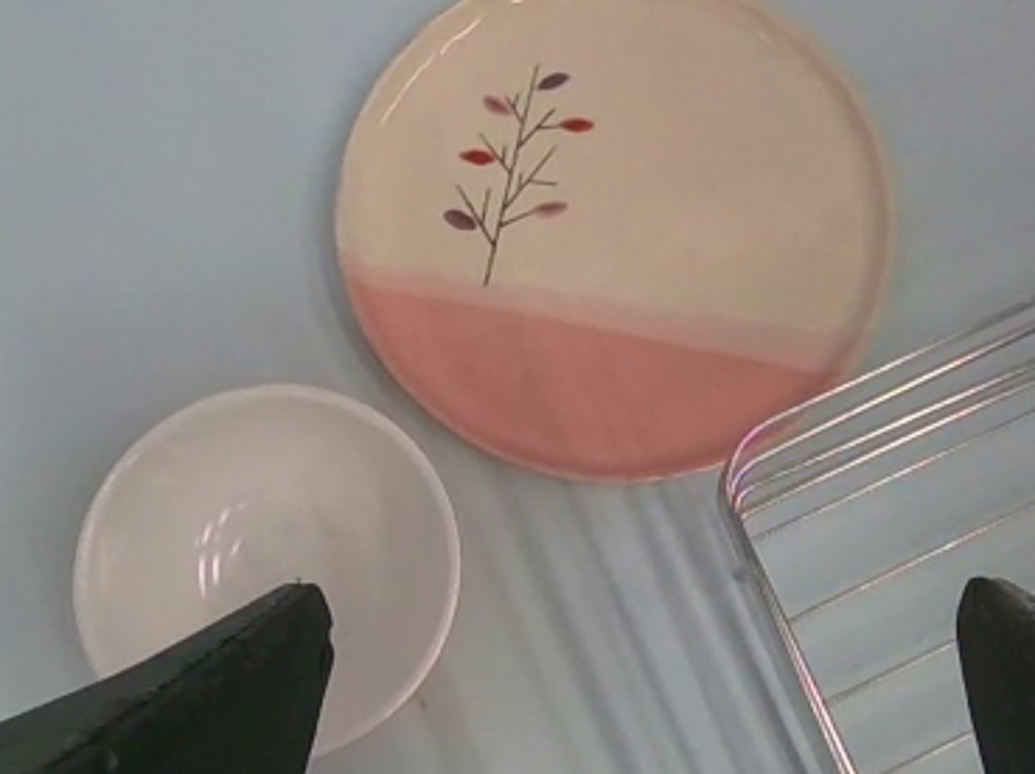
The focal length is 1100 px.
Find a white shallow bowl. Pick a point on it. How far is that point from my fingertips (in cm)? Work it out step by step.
Where the fingertips would meet: at (638, 610), depth ≈ 14.9 cm
White shallow bowl: at (265, 486), depth ≈ 38.9 cm
Forward = object depth - fingertip depth = 38.9 - 14.9 = 24.0 cm
Right of the fingertips ≈ -13.6 cm
Down from the fingertips ≈ -1.5 cm
Distance = sqrt(forward^2 + right^2 + down^2) = sqrt(24.0^2 + (-13.6)^2 + (-1.5)^2) = 27.6 cm
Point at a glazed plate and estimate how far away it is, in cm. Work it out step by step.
Location: (615, 192)
Edge pixels: (387, 367), (831, 68)
Span in pixels = sqrt((831 - 387)^2 + (367 - 68)^2) = 535 px
True span ≈ 20.9 cm
Distance from the camera = focal length * true span / span in pixels = 1100 * 20.9 / 535 = 43.0 cm
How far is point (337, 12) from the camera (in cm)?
42.8
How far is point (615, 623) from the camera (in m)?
0.392
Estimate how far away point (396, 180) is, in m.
0.412
